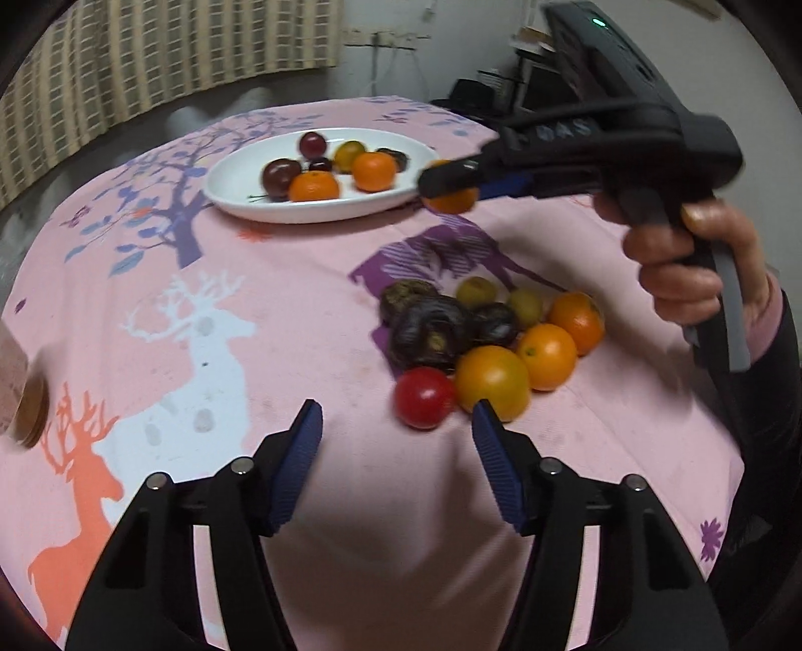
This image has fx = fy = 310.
If you convert top-origin pixel y to y-up coordinates using y' = height - y, which has the smaller y', the yellow-orange tomato near <547, 349> or the dark cherry near <279, 173>?
Options: the yellow-orange tomato | the dark cherry
the yellow-orange tomato
Looking from the camera, where would a wedge on the round red tomato near <424, 396> stop it from drifting sideways into the yellow-orange tomato near <547, 349>, left or right?
Options: left | right
right
Which would be the incorrect pick if the instruction was 'take the one on the right in this view', the round red tomato near <424, 396> or the dark cherry near <279, 173>?
Options: the round red tomato | the dark cherry
the dark cherry
Should the camera swing right or left to carry the yellow-orange tomato near <547, 349> away from the centre of the view?
Options: left | right
left
If the centre marker had to be moved to sit on the dark cherry near <279, 173>, should the marker go left or right?
Options: left | right
left
